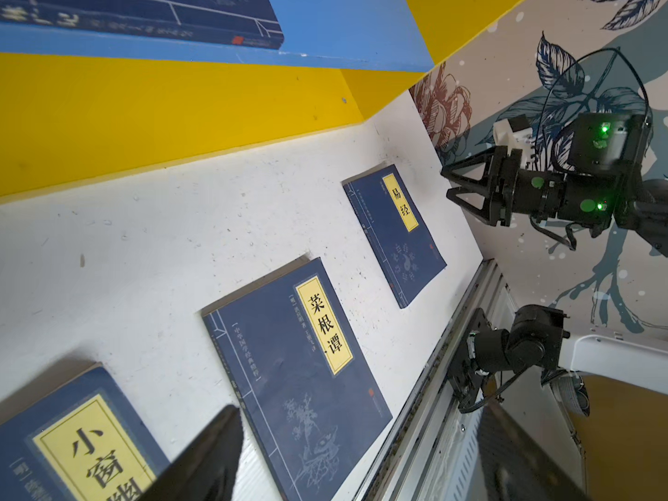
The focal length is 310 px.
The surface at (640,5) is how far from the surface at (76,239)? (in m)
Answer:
~0.815 m
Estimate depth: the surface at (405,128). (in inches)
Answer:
It's roughly 24.8 in from the lens.
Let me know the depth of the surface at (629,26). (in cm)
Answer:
47.9 cm.
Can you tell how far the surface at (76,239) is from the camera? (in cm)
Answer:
The camera is 22.5 cm from the surface at (76,239).
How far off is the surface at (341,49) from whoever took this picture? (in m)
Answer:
That's 0.251 m.
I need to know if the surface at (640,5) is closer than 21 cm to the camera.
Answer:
no
